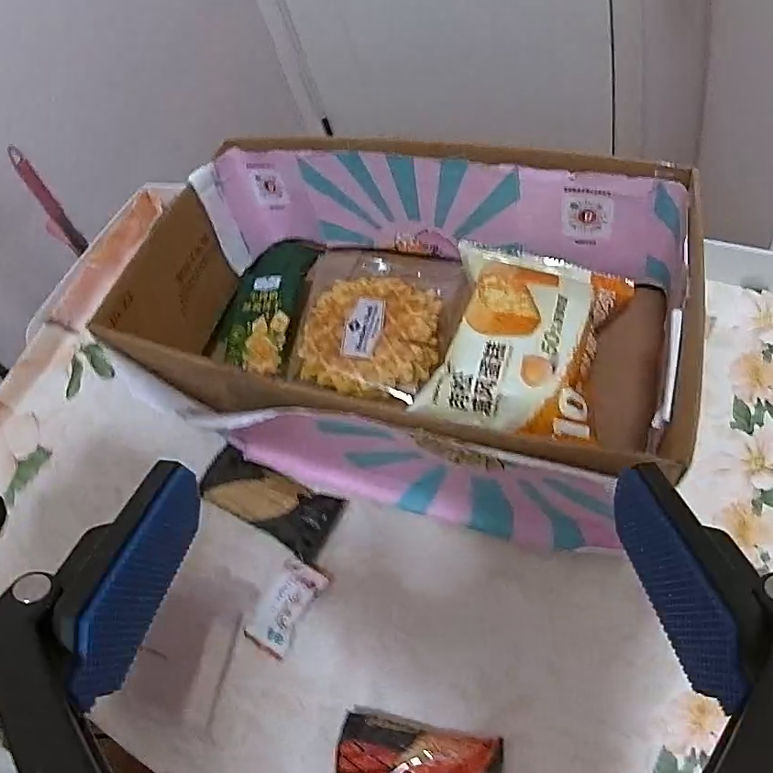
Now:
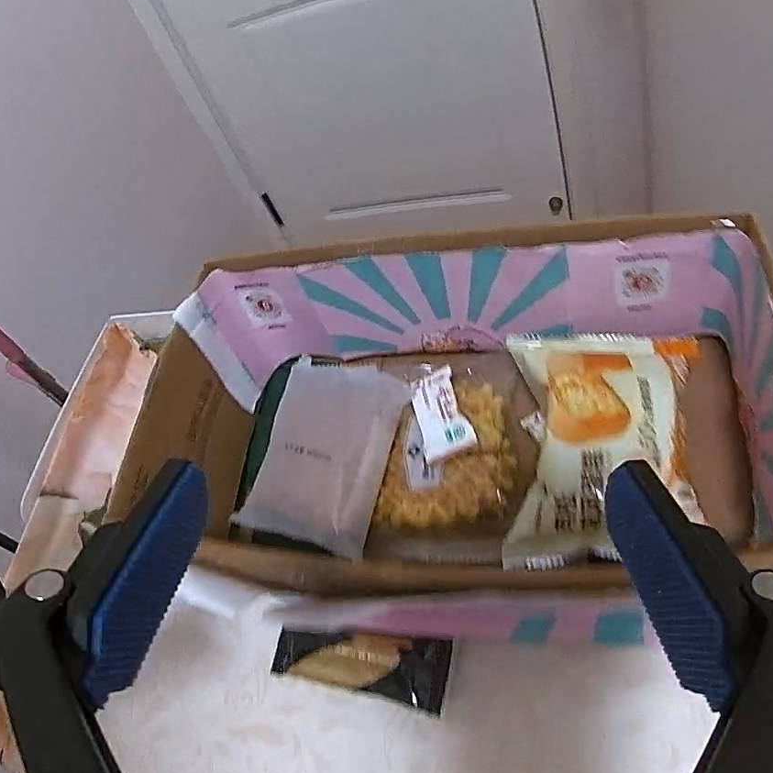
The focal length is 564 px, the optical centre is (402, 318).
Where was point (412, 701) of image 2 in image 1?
[297, 546]
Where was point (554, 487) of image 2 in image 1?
[456, 368]
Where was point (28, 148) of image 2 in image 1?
[106, 36]
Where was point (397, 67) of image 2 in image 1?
[469, 20]
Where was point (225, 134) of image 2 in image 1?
[297, 55]
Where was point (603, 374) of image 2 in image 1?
[529, 284]
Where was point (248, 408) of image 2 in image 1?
[237, 271]
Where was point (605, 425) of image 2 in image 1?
[515, 324]
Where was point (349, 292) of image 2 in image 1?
[338, 181]
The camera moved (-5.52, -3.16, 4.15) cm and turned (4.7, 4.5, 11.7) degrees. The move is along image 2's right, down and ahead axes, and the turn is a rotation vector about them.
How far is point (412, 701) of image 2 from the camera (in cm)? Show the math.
Match in image 1: (297, 546)
Lens distortion: too large to triangulate
Estimated depth: about 22.8 cm
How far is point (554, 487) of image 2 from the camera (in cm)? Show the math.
Match in image 1: (456, 368)
Lens distortion: too large to triangulate
Estimated depth: about 23.4 cm
